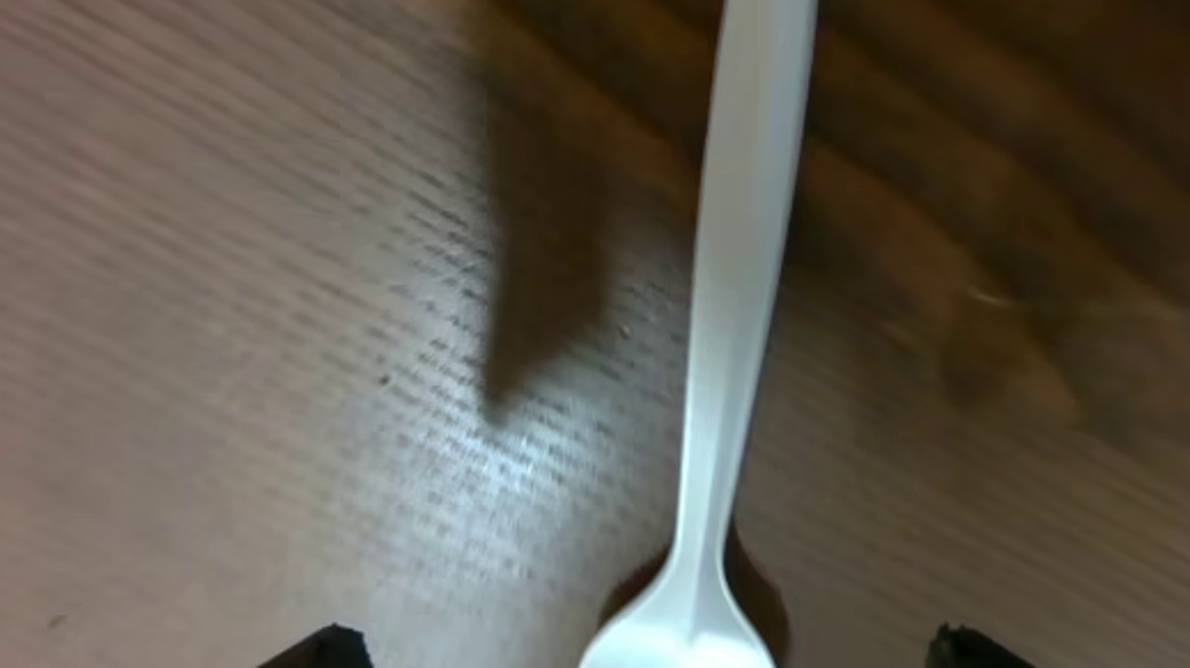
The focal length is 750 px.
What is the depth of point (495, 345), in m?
0.11
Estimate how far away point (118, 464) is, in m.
0.13
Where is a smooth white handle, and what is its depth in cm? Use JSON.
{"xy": [763, 56], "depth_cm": 9.3}
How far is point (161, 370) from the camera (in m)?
0.12
